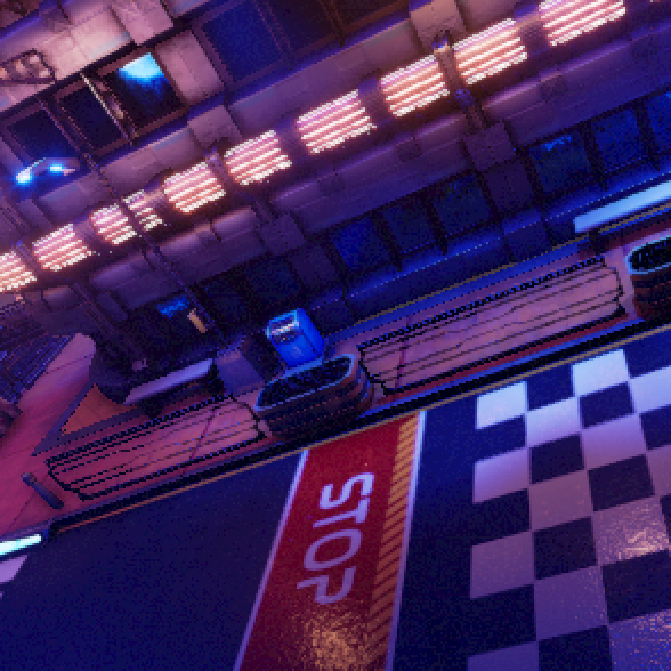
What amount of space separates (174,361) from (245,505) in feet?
21.6

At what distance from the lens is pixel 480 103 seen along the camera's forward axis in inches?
587

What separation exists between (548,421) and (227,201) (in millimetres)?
9162

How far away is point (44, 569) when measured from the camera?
641 inches

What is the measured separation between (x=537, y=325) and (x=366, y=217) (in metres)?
5.38

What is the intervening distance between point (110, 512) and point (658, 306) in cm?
1226

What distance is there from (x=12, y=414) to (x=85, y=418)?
412cm

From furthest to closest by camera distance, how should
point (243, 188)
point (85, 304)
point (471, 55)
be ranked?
1. point (85, 304)
2. point (243, 188)
3. point (471, 55)

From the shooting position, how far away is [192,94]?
1652cm

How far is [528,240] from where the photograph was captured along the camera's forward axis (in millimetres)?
16016

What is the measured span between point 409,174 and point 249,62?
12.6 feet

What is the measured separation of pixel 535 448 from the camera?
36.6ft

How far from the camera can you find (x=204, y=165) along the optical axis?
632 inches

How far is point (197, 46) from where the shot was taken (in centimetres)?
1599

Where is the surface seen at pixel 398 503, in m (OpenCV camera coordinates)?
(1.09, 2.80, 11.88)

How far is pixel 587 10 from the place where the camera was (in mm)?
12867

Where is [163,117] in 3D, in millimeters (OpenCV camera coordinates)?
(-3347, -4431, 17039)

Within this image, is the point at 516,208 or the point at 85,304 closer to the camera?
the point at 516,208

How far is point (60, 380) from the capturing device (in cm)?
2590

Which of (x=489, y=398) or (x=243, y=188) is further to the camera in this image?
(x=243, y=188)

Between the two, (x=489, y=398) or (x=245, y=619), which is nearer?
(x=245, y=619)

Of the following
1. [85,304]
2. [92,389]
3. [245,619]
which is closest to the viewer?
[245,619]

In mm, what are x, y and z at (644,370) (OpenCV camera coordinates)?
(5101, 571, 11281)
